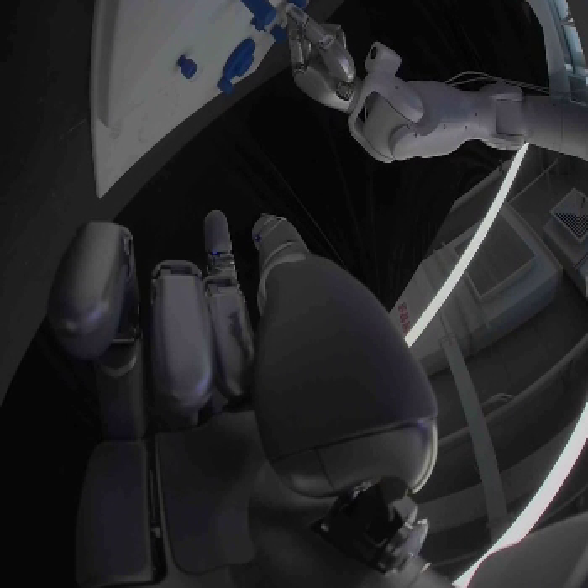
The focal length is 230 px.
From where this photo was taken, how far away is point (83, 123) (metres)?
Roughly 0.098m.

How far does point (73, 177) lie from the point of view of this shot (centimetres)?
Roughly 12.3cm.

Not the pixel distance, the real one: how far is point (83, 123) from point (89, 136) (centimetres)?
Roughly 2.1cm.

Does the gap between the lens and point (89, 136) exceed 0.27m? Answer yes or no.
No.

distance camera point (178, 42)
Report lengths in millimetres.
Roughly 111mm.

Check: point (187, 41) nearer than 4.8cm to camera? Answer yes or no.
No.

